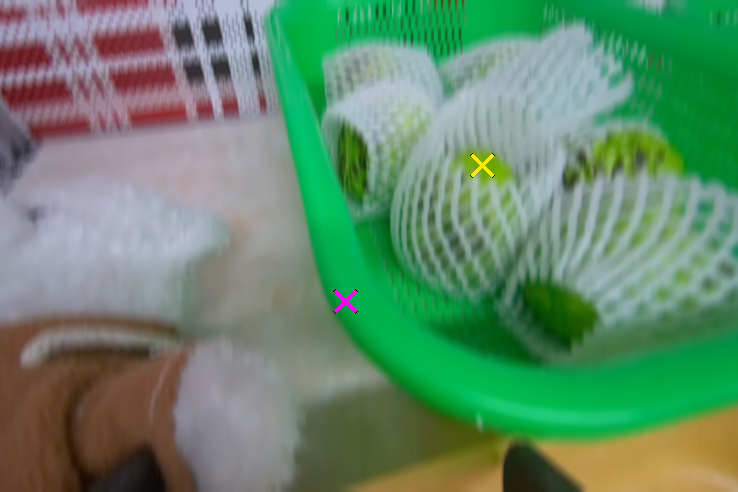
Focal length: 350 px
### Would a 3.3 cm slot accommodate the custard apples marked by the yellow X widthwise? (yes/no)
No

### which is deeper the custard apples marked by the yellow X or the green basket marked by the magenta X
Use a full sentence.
As for the custard apples marked by the yellow X and the green basket marked by the magenta X, the farther away is the custard apples.

